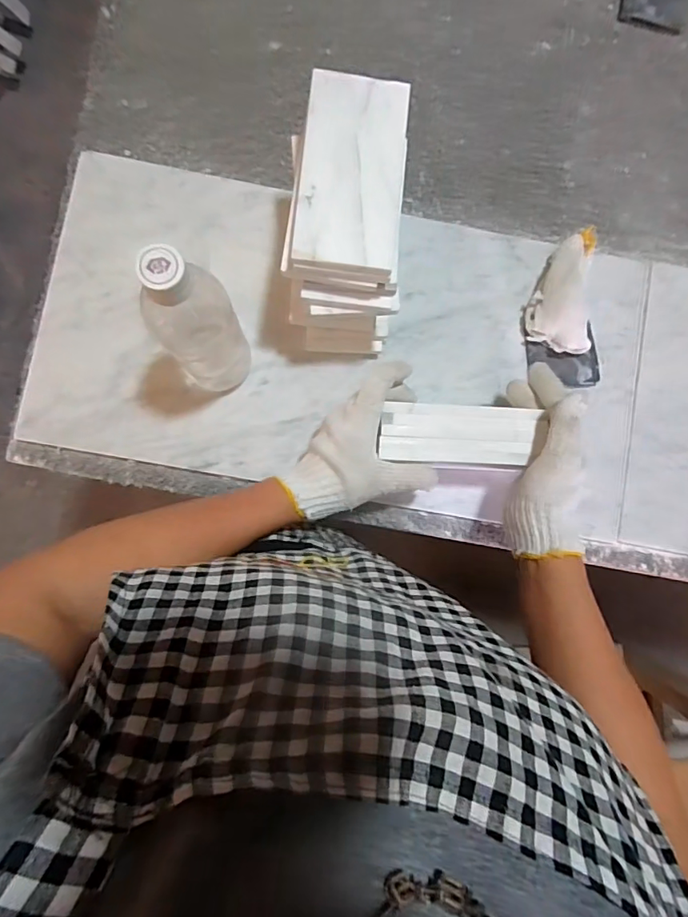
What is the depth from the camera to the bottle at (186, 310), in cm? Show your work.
Edges: (140, 253), (245, 380)
Real size across the view: about 13.3 cm
Size in pixels = sqrt((245 - 140)^2 + (380 - 253)^2) = 165 px
Focal length: about 500 px
Distance = focal length * real size / size in pixels = 500 * 13.3 / 165 = 40.3 cm
